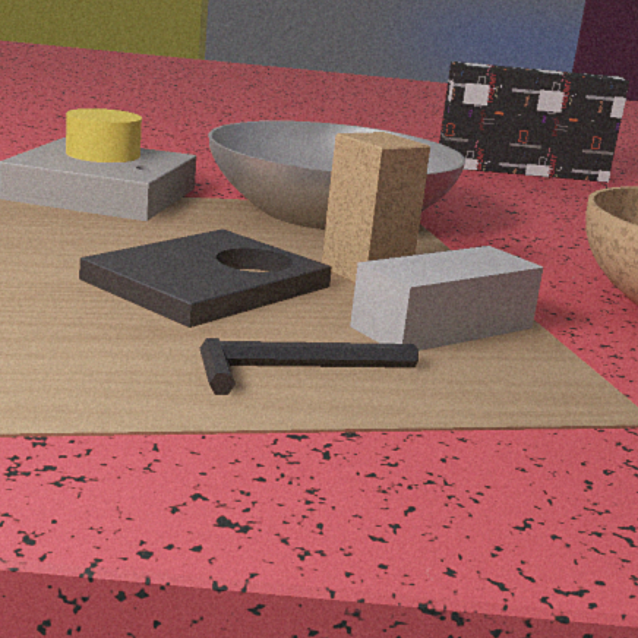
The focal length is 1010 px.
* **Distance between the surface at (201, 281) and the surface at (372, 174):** 95 mm
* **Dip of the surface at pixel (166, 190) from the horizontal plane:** 90 degrees
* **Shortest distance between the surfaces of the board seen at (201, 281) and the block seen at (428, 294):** 38 mm
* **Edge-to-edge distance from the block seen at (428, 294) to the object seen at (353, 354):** 6 mm
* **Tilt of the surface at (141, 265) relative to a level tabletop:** 0 degrees
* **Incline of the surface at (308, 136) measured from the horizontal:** 67 degrees
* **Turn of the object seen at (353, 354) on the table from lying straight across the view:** 12 degrees
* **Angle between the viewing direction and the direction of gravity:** 70 degrees
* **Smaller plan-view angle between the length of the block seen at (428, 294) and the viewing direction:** 51 degrees
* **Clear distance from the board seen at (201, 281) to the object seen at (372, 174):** 15 mm
